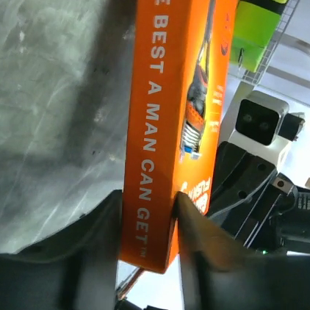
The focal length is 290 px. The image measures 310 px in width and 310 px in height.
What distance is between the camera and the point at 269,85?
35.98 inches

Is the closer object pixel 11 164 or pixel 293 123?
pixel 11 164

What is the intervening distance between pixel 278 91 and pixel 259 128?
2.362ft

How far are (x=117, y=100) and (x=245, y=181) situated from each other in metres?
0.132

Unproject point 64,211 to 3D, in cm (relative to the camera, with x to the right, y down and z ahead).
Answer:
(-5.9, 3.7, 18.7)

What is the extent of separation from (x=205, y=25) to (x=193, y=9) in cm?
2.0

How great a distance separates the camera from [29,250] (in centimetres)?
7.4

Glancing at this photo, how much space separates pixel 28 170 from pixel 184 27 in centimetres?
9.2

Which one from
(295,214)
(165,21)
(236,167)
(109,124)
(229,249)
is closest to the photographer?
(229,249)

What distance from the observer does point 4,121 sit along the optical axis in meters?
0.105

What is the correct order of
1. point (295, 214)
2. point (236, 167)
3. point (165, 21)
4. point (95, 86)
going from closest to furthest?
point (165, 21), point (95, 86), point (236, 167), point (295, 214)

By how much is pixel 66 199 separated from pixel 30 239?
32 millimetres

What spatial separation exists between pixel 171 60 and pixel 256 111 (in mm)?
177

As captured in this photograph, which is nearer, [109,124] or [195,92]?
[195,92]

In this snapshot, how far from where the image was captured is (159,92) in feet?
0.402

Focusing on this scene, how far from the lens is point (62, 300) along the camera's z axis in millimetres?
60

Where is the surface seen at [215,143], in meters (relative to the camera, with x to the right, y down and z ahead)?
(0.041, -0.008, 0.196)

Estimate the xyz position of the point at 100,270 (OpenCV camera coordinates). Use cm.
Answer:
(-1.8, 3.8, 9.4)

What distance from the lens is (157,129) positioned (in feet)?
0.410

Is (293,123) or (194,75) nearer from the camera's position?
(194,75)

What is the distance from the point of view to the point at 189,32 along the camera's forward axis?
4.59 inches

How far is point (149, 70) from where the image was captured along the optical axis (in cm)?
12.3

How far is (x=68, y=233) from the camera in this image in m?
0.088
